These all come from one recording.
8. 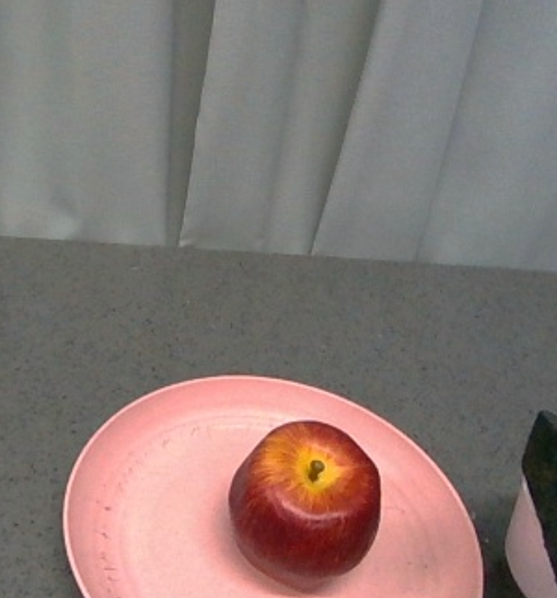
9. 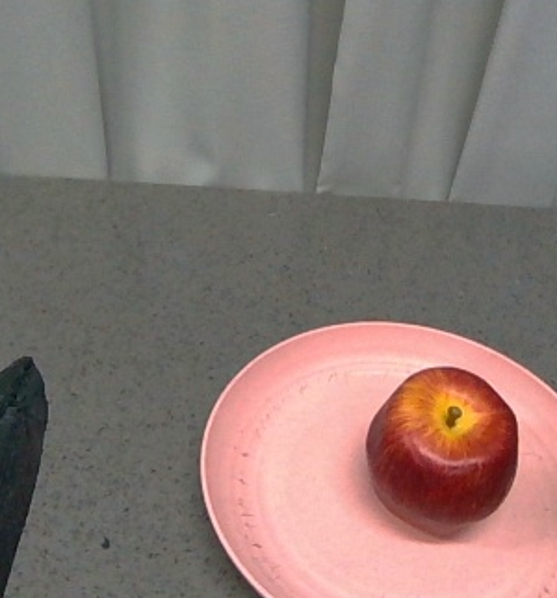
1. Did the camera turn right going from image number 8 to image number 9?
no
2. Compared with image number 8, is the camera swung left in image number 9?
yes
